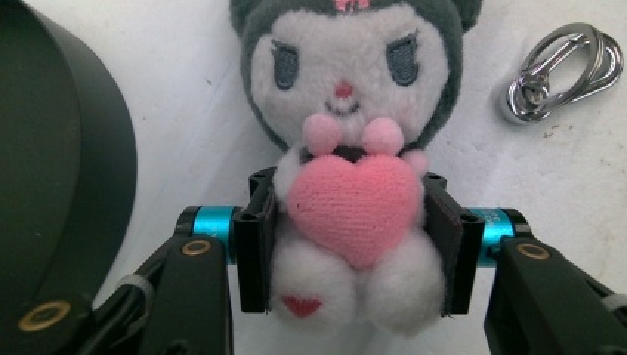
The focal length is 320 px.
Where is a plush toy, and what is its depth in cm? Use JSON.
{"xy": [351, 62], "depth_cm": 6.6}
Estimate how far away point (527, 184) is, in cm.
12.2
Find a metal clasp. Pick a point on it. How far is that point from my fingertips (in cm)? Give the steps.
Where the fingertips would meet: at (341, 198), depth ≈ 11.4 cm
Metal clasp: at (530, 102), depth ≈ 11.9 cm
Forward = object depth - fingertip depth = 11.9 - 11.4 = 0.5 cm
Right of the fingertips ≈ 7.1 cm
Down from the fingertips ≈ -3.5 cm
Straight-line distance = sqrt(forward^2 + right^2 + down^2) = sqrt(0.5^2 + 7.1^2 + (-3.5)^2) = 7.9 cm
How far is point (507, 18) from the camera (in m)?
0.129
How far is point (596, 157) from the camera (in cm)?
12.2
